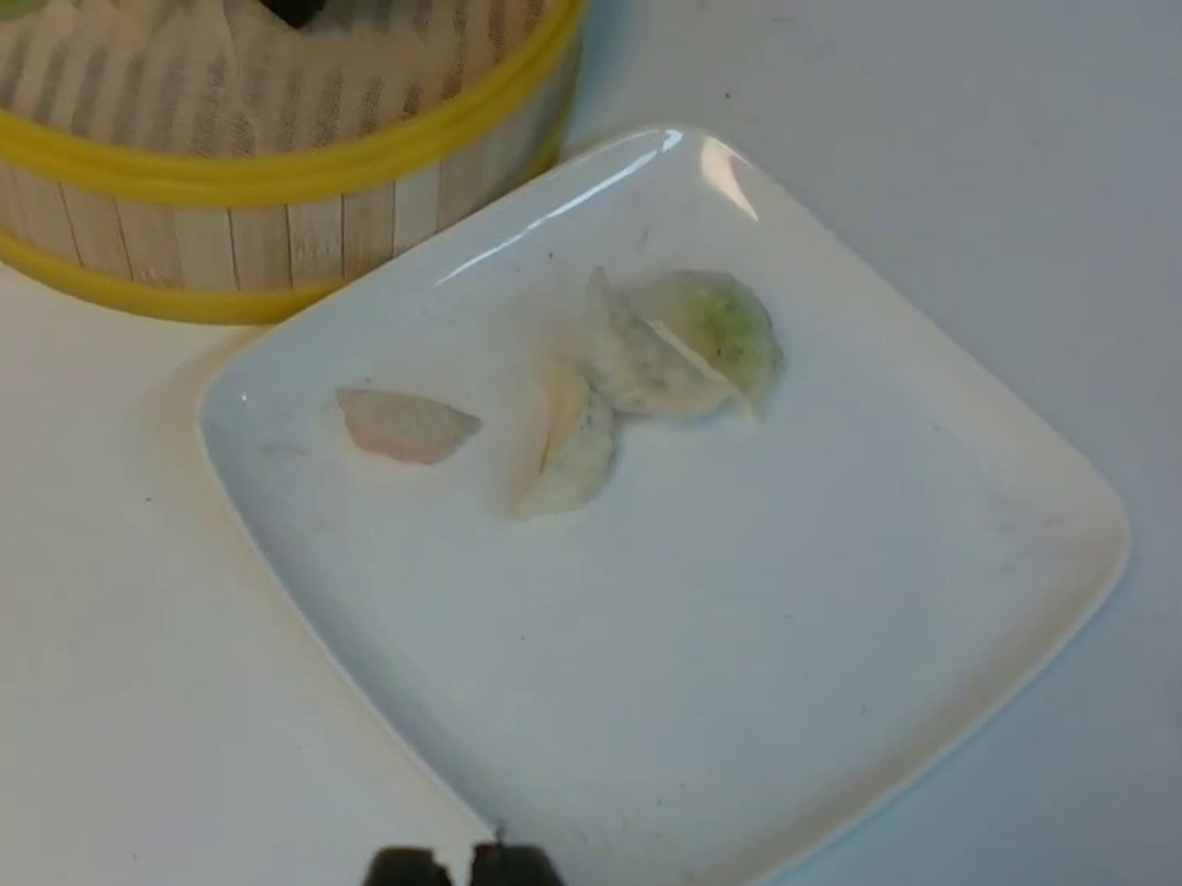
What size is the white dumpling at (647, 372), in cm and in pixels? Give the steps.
Physical size ≈ 5.4 cm
Opposite edges: (584, 317), (697, 416)
Size in the image = √((697 − 584)² + (416 − 317)²) = 150 px
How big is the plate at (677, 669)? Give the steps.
Physical size ≈ 24.1 cm
Opposite edges: (431, 240), (906, 787)
Size in the image = √((906 − 431)² + (787 − 240)²) = 724 px
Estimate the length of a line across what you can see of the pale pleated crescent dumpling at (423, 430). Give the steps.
Physical size ≈ 4.2 cm
Opposite edges: (345, 418), (468, 438)
Size in the image = √((468 − 345)² + (438 − 418)²) = 125 px
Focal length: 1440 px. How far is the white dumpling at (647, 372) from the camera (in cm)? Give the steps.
Distance = focal length × physical size ÷ size in the image = 1440 × 5.4 ÷ 150 = 51.8 cm
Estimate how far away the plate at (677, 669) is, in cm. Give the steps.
Distance = focal length × physical size ÷ size in the image = 1440 × 24.1 ÷ 724 = 47.9 cm
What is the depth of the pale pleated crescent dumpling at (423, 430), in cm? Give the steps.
Distance = focal length × physical size ÷ size in the image = 1440 × 4.2 ÷ 125 = 48.4 cm
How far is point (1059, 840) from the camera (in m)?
0.433
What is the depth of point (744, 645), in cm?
45.6
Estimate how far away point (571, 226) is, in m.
0.525
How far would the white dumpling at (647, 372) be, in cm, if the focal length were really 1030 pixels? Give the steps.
Distance = focal length × physical size ÷ size in the image = 1030 × 5.4 ÷ 150 = 37.1 cm
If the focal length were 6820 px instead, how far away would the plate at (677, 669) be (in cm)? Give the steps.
Distance = focal length × physical size ÷ size in the image = 6820 × 24.1 ÷ 724 = 227.0 cm
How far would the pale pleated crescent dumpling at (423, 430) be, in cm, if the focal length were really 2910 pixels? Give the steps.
Distance = focal length × physical size ÷ size in the image = 2910 × 4.2 ÷ 125 = 97.8 cm
